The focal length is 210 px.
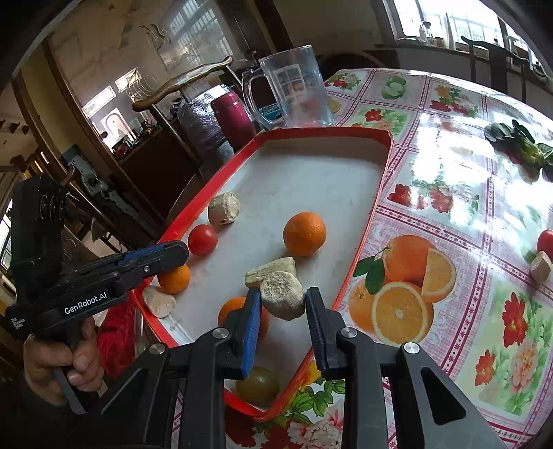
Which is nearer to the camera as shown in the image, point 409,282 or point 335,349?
point 335,349

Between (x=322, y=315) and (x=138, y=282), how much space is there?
0.417 ft

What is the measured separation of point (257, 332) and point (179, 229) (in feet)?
0.62

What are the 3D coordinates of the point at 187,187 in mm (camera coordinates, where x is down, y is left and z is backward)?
(-114, 215, -439)

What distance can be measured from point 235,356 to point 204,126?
0.73m

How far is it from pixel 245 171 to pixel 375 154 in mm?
181

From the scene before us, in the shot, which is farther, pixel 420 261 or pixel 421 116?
pixel 421 116

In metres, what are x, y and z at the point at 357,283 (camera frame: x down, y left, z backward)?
(0.034, -0.056, -0.148)

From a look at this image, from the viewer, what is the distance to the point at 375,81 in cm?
31.9

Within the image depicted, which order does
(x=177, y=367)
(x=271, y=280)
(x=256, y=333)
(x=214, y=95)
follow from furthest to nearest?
1. (x=214, y=95)
2. (x=271, y=280)
3. (x=256, y=333)
4. (x=177, y=367)

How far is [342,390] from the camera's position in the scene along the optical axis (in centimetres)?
10.5

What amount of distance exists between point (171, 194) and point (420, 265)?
123.2 centimetres

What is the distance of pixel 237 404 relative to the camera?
0.313ft

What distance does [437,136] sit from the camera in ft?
0.71

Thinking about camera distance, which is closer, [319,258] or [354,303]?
[354,303]

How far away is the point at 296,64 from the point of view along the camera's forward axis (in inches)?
8.54

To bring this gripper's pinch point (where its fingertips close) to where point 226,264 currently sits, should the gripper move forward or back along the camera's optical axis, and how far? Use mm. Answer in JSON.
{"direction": "forward", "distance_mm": 73}

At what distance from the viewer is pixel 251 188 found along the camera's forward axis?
270 mm

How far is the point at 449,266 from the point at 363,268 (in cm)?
7.3

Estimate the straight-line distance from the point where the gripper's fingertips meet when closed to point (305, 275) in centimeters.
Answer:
4.2

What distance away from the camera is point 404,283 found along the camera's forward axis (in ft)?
0.44

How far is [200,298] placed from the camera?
0.613ft

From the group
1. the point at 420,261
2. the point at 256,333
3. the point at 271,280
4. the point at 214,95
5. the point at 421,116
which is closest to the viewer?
the point at 256,333

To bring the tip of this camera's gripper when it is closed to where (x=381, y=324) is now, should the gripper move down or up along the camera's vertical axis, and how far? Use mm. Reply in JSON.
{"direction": "down", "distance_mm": 22}

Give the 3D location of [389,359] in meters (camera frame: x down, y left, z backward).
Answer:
(0.048, -0.042, -0.066)

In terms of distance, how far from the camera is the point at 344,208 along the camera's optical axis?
19.6cm

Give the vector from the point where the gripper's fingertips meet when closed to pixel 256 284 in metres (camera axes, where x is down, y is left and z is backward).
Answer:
(-0.004, 0.019, -0.018)
